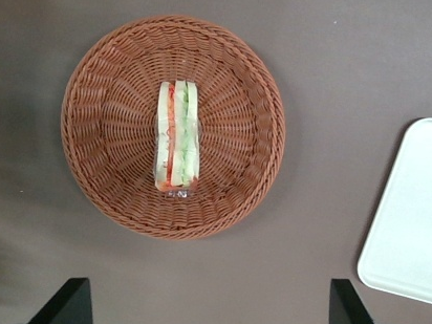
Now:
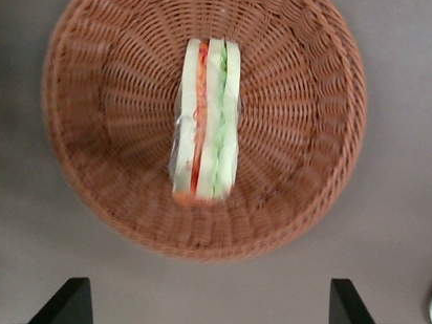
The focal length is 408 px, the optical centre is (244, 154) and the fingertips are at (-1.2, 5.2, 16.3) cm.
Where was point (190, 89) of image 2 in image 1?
[163, 116]
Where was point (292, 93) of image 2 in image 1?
[236, 114]
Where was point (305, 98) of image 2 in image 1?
[246, 116]
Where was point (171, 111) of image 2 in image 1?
[152, 133]
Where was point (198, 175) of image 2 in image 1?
[171, 170]
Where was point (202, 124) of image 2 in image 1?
[173, 137]
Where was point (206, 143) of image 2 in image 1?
[176, 150]
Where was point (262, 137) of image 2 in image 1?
[218, 147]
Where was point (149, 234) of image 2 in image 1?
[142, 222]
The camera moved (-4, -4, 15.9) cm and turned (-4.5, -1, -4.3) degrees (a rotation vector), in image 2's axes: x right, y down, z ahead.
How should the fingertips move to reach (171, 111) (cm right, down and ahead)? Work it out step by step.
Same point in image 1: (152, 133)
Lens distortion: small
With the camera's turn undone = (152, 133) rotated by (4.5, 1, 4.3) degrees = (162, 94)
Disparity in y = 94 − 111 = -17 px
Pixels from centre = 94 − 154 = -60 px
Depth = (focal length × move down − pixels from centre × move ahead) / disparity = (408 × (-4) − (-60) × 15.9) / (-17) = (-1632 − (-954)) / (-17) = -678 / (-17) = 39.9 cm
Right of the camera = (x − centre x) × depth / focal length = (171 − 244) × 39.9 / 408 = -7.1 cm
Down from the camera = (y − centre y) × depth / focal length = (111 − 154) × 39.9 / 408 = -4.2 cm
Offset = (right, down, depth) − fingertips = (-7.1, -4.2, 39.9) − (-1.2, 5.2, 16.3) = (-5.9, -9.4, 23.6) cm
Between the fingers? no
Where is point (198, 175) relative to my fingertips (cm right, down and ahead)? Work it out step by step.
Same point in image 1: (171, 170)
Lens distortion: small
With the camera's turn undone = (171, 170) rotated by (4.5, 1, 4.3) degrees = (178, 133)
Disparity in y = 133 − 175 = -42 px
Pixels from centre = 133 − 154 = -21 px
Depth = (focal length × move down − pixels from centre × move ahead) / disparity = (408 × (-4) − (-21) × 15.9) / (-42) = (-1632 − (-333.9)) / (-42) = -1298.1 / (-42) = 30.9 cm
Right of the camera = (x − centre x) × depth / focal length = (198 − 244) × 30.9 / 408 = -3.5 cm
Down from the camera = (y − centre y) × depth / focal length = (175 − 154) × 30.9 / 408 = 1.6 cm
Offset = (right, down, depth) − fingertips = (-3.5, 1.6, 30.9) − (-1.2, 5.2, 16.3) = (-2.3, -3.6, 14.6) cm
Between the fingers? no
